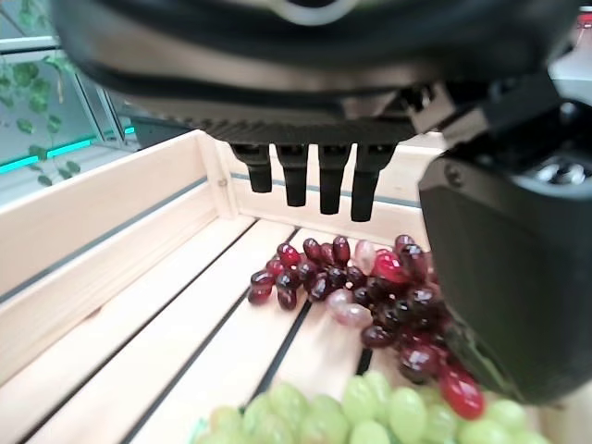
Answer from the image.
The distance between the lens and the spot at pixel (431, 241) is 7.6 centimeters.
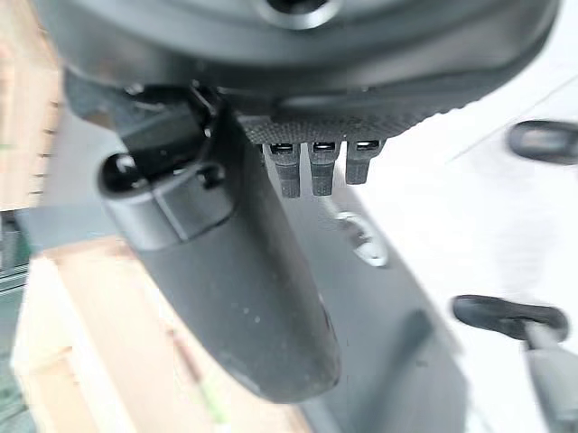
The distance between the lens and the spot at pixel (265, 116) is 6.6 centimeters.
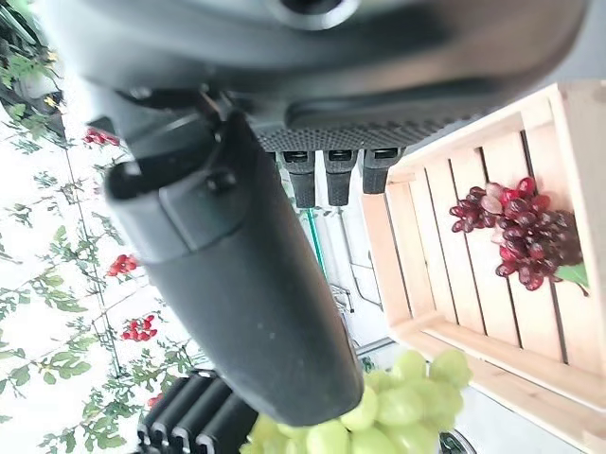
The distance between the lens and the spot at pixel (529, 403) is 34.8 centimeters.
